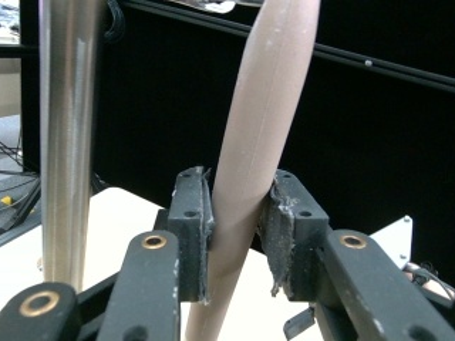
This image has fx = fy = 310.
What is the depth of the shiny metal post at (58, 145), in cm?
10.3
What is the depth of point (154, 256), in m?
0.065
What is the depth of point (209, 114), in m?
1.181
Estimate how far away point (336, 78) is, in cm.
99.3
